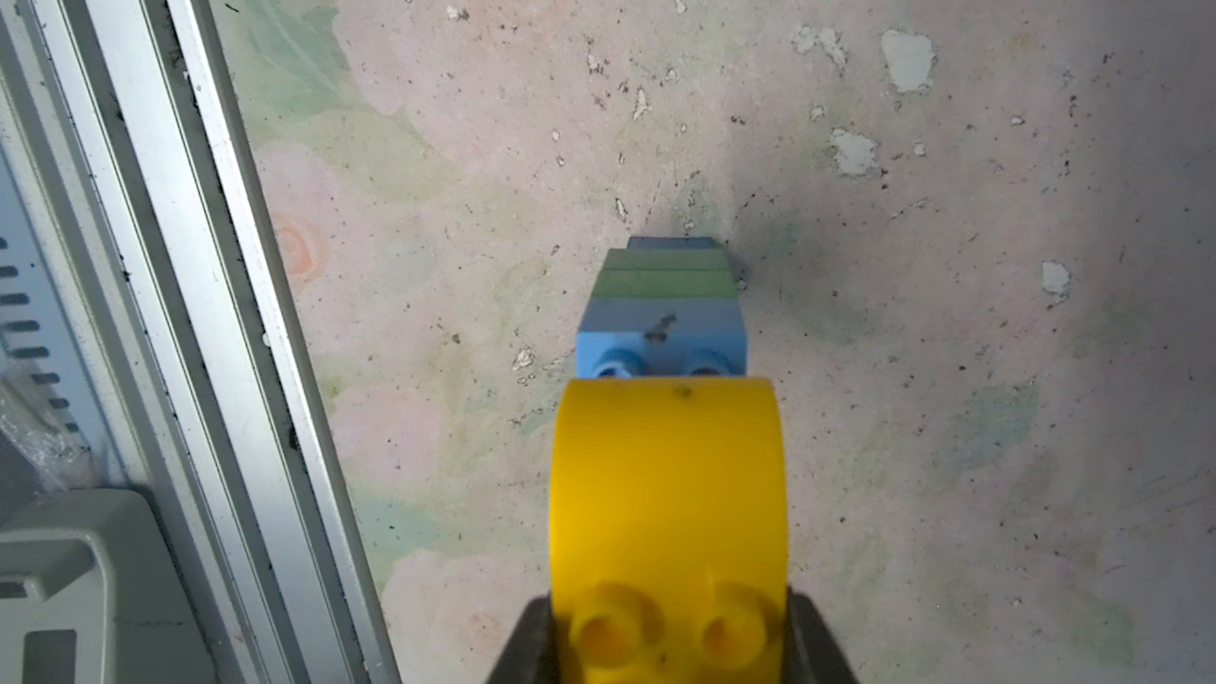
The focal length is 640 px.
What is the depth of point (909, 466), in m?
0.278
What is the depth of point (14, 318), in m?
0.262
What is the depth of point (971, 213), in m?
0.249
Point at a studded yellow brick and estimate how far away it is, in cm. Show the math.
Position in the image: (667, 455)
Opposite edges: (551, 578), (786, 578)
Size in the image = 786 - 551 = 235 px
True size ≈ 3.1 cm
Distance = focal length · true size / size in the image = 640 · 3.1 / 235 = 8.4 cm
